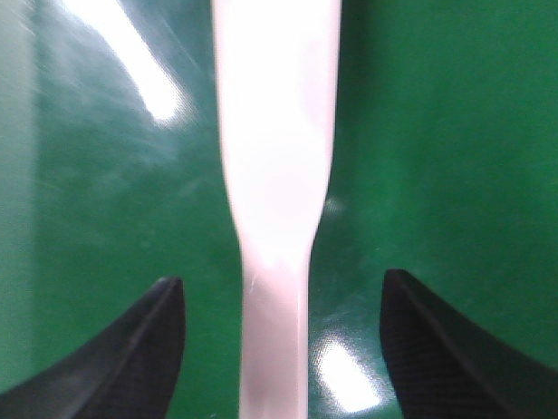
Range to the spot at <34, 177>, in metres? Roughly 0.219 m.
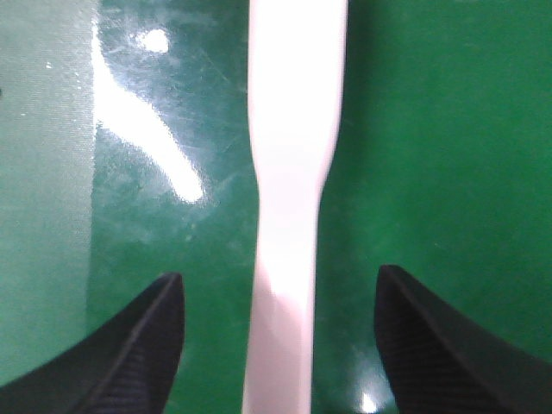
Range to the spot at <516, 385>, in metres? Roughly 0.067 m.
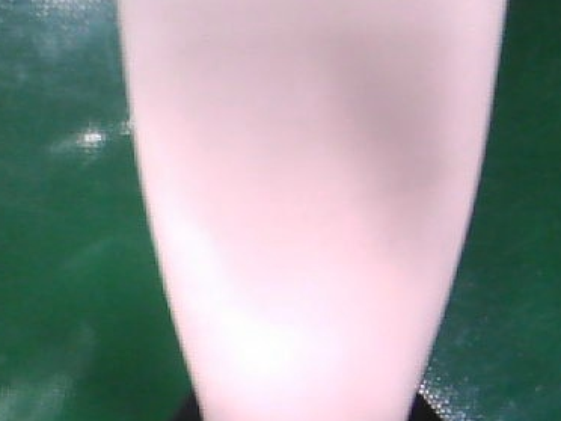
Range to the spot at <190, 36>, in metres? Roughly 0.081 m.
